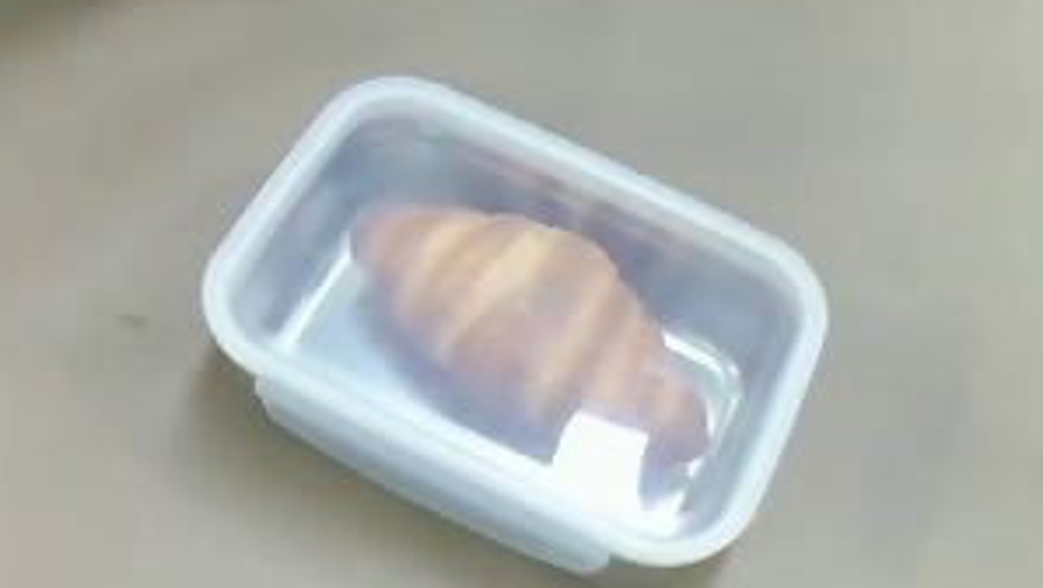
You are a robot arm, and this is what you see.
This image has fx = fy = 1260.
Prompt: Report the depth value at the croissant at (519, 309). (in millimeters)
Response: Roughly 474 millimeters.

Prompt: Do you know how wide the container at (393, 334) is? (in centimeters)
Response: Around 20.5 centimeters across.

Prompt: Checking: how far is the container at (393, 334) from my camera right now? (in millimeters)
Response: Its depth is about 473 millimeters.

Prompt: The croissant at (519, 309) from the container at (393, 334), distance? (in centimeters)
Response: Somewhere around 4.8 centimeters.

